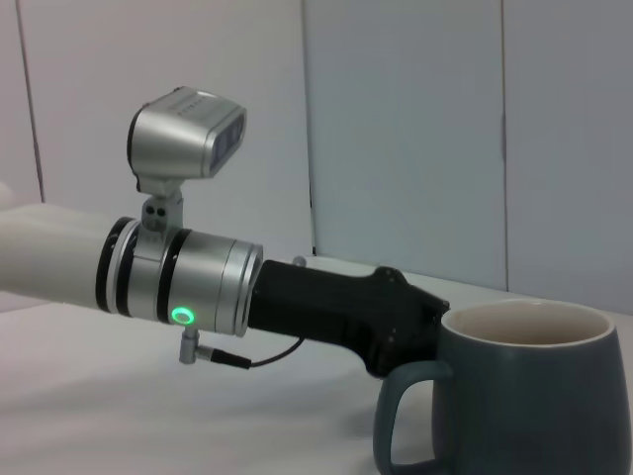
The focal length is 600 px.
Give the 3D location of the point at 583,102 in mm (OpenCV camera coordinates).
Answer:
(251, -132, 584)

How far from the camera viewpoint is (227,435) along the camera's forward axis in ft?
1.244

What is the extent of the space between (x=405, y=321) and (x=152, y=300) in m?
0.144

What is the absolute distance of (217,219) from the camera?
888 mm

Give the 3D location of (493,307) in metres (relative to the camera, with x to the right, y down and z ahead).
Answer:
(0.089, 0.036, 0.316)

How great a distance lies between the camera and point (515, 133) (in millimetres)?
652

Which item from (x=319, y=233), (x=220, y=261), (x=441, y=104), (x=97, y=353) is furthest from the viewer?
(x=319, y=233)

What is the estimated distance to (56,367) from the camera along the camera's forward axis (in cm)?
52.9

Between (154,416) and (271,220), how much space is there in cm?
55.4

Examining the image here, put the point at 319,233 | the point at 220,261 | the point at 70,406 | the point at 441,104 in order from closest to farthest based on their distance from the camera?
the point at 220,261 → the point at 70,406 → the point at 441,104 → the point at 319,233

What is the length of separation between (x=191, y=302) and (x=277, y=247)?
24.31 inches

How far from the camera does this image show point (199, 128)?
0.300 m

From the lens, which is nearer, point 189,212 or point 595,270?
point 595,270

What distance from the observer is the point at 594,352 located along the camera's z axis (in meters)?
0.260

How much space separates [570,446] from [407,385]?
7.1cm

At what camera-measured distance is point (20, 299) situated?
74.9cm

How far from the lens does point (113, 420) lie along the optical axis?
413 mm

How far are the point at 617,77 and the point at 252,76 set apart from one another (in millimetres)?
521

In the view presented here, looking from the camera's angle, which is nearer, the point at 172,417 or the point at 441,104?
the point at 172,417

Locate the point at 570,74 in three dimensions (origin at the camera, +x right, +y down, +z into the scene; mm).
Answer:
(241, -161, 591)

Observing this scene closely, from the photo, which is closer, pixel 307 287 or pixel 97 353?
pixel 307 287

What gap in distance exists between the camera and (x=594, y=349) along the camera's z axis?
0.260m

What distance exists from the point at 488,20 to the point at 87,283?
0.523 meters
